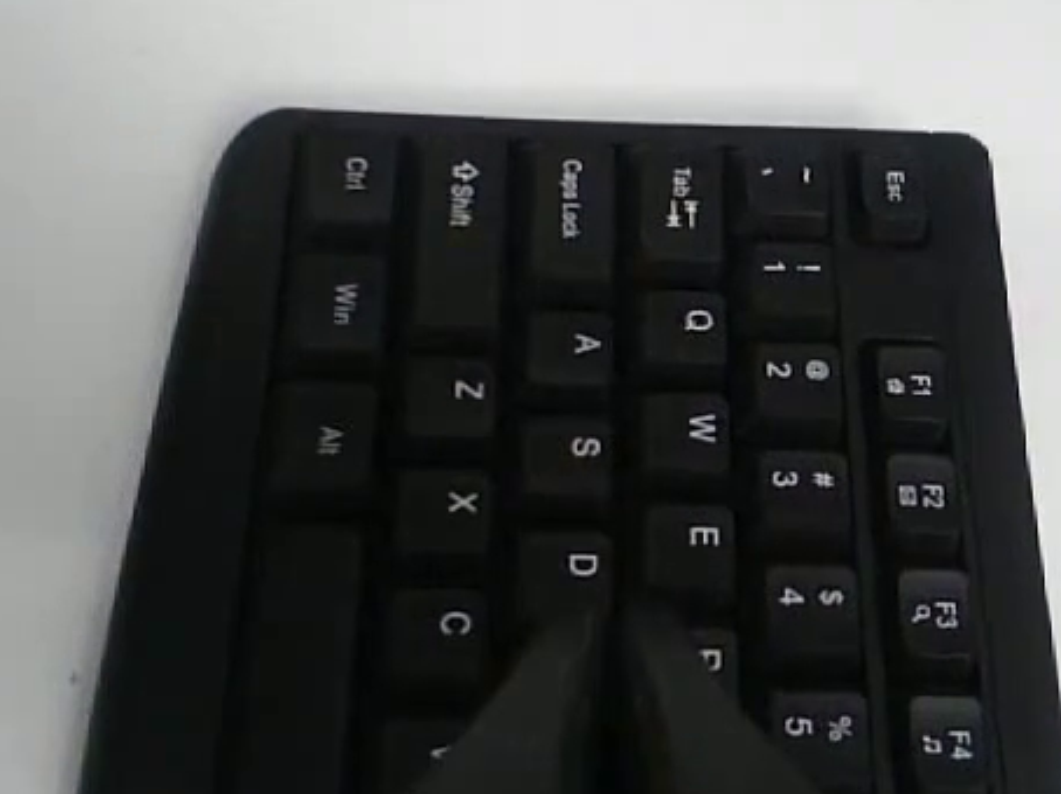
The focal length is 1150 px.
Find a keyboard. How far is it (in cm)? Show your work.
Pixel: (505, 377)
Edge pixels: (123, 575), (1029, 500)
Apparent span = sqrt((1029 - 123)^2 + (575 - 500)^2) = 909 px
True span: about 14.3 cm
Distance = focal length * true span / apparent span = 1150 * 14.3 / 909 = 18.1 cm
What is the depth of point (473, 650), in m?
0.170
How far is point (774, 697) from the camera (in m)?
0.170
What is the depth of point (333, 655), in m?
0.170
